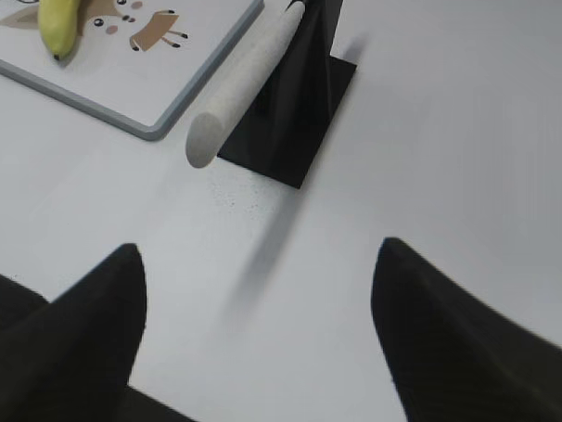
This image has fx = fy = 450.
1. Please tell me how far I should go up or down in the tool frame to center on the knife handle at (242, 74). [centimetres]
Shift 2.4 cm up.
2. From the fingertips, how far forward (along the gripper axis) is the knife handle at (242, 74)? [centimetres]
Approx. 15.0 cm.
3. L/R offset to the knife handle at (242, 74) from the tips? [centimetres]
0.8 cm to the left or so.
